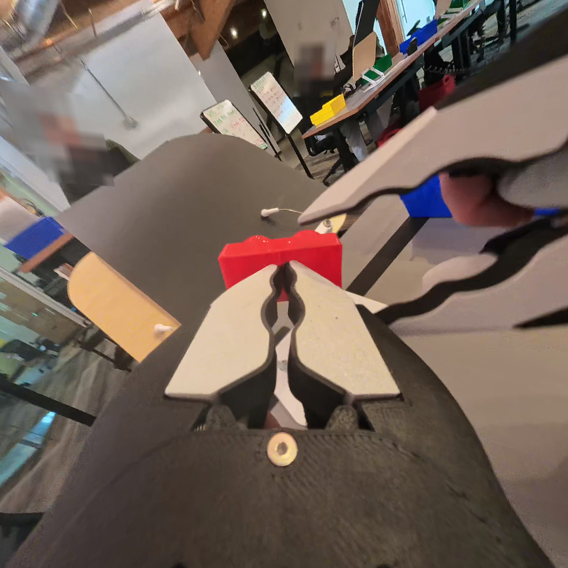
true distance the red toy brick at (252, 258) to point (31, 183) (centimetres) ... 401.4
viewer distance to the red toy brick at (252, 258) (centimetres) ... 12.2
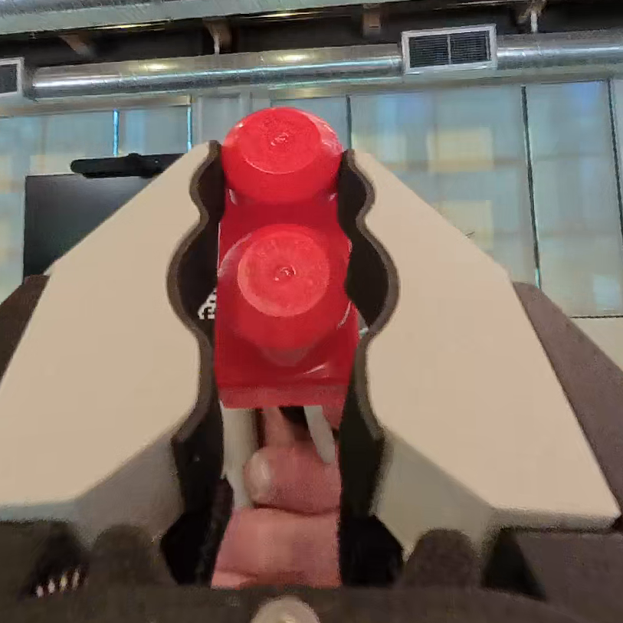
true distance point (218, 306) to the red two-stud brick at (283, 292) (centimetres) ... 1.9
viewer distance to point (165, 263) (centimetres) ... 9.5
